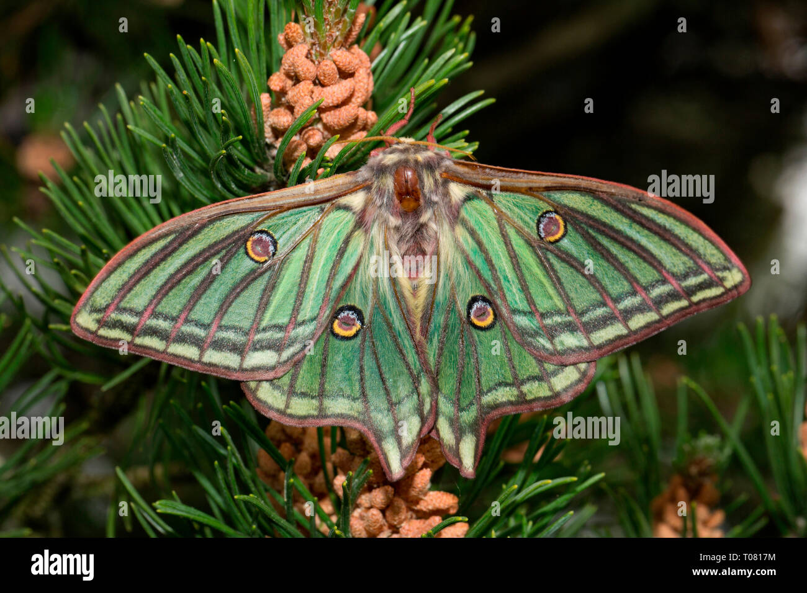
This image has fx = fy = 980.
So how far away from us is the moth near x=410, y=296 in this picture, in mm?
128 millimeters.
Camera-to-pixel x=287, y=234 range, in mm?
124 millimeters.
how about pixel x=454, y=225, is it farther than 310 millimeters from the camera
No.
Estimate depth: pixel x=624, y=197. [mm]
122 millimeters.
So is pixel x=423, y=250 further from the camera than 62 millimeters, would you say?
Yes.
